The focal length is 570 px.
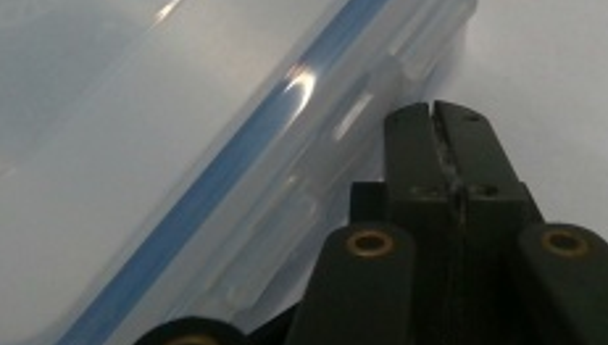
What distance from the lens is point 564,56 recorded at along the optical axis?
0.147m

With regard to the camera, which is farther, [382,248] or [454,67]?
[454,67]

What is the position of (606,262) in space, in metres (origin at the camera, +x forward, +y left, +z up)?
(0.066, -0.036, -0.011)

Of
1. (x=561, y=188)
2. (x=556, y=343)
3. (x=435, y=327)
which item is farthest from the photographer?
(x=561, y=188)

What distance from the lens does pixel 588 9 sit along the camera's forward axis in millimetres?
150

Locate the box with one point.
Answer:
(90, 67)

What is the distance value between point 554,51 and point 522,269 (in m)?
0.101

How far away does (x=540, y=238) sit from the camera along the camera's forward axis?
0.071 metres

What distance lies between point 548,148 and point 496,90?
0.069ft

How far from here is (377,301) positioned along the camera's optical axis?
0.063m

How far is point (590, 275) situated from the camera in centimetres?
6.3

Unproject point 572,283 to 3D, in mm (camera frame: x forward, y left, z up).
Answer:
(62, -30, -13)

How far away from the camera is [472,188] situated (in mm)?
80

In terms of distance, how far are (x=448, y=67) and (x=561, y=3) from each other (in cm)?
3.9

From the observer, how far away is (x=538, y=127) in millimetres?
142

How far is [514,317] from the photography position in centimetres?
7.6

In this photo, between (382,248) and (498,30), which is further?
(498,30)

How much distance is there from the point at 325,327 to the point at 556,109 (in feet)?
0.358
